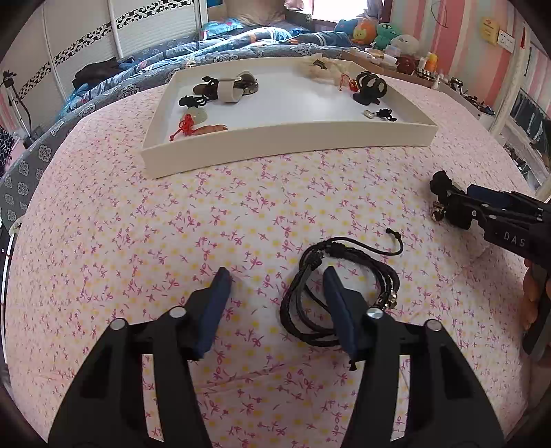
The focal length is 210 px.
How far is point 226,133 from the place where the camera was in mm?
153

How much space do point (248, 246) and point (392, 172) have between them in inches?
6.05

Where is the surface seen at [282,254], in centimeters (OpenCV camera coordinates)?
(0.5, 2.2, 13.5)

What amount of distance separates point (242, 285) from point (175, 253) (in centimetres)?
5.1

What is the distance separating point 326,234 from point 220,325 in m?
0.091

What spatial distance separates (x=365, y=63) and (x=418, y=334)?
0.754 m

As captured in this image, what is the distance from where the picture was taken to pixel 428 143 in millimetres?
214

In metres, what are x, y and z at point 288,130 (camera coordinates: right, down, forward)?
(0.011, -0.074, 0.165)

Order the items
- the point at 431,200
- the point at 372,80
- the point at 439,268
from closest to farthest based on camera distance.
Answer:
the point at 439,268, the point at 431,200, the point at 372,80

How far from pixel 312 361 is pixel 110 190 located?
222mm

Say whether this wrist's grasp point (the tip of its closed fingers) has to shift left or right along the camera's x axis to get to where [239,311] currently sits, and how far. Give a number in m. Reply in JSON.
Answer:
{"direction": "left", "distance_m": 0.020}

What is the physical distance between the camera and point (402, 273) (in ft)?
0.417

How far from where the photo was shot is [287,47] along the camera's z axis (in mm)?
583

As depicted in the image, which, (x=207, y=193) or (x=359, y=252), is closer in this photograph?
(x=359, y=252)

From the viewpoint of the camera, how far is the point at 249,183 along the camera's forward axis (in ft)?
0.546

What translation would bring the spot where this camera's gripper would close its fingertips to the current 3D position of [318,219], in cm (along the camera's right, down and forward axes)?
(3.1, -3.5, 2.0)

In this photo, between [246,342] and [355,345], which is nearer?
[355,345]

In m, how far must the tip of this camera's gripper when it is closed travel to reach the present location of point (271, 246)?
0.019

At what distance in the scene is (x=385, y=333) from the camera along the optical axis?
61 mm

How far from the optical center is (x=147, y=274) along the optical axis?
12.2cm

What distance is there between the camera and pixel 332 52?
60.7cm

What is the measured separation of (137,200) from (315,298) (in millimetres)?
160

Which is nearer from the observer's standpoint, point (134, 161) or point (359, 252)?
point (359, 252)

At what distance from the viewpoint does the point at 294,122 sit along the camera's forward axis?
0.160 meters

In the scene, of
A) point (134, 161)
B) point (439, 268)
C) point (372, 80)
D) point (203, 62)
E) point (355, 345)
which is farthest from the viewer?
point (203, 62)

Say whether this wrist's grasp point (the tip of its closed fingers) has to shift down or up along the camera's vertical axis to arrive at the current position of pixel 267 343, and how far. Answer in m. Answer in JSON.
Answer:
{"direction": "down", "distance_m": 0.034}

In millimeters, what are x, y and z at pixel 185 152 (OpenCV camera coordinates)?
(-73, -55, 157)
